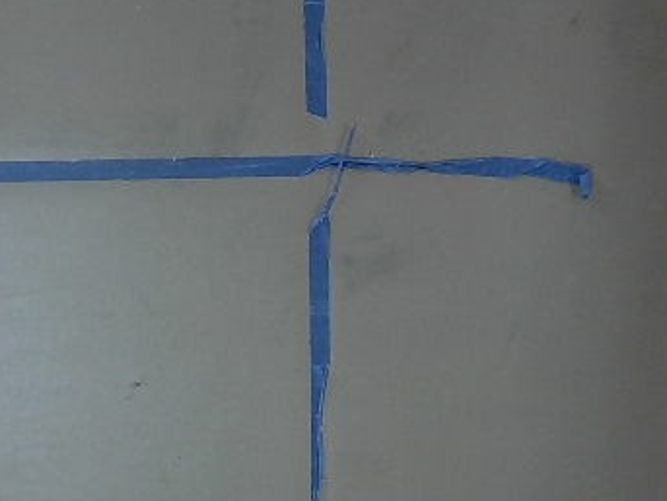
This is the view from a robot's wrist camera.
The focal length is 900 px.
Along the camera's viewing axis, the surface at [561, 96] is 43.8 centimeters out.
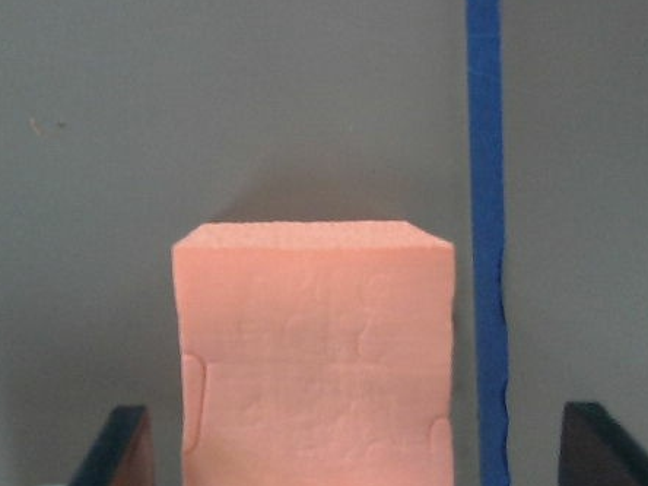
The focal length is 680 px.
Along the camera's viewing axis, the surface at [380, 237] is 14.9 centimeters out.
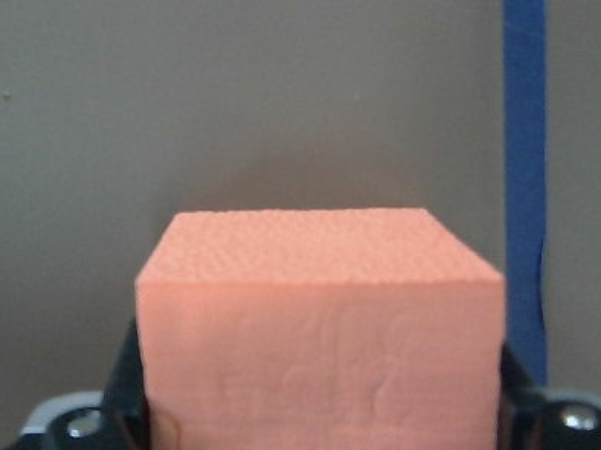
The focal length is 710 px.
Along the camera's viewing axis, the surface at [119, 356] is 13.5 centimeters out.
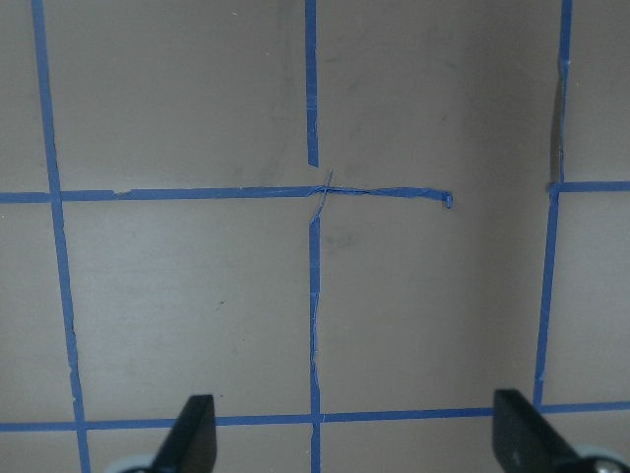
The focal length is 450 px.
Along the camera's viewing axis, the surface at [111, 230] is 43.7 centimeters out.
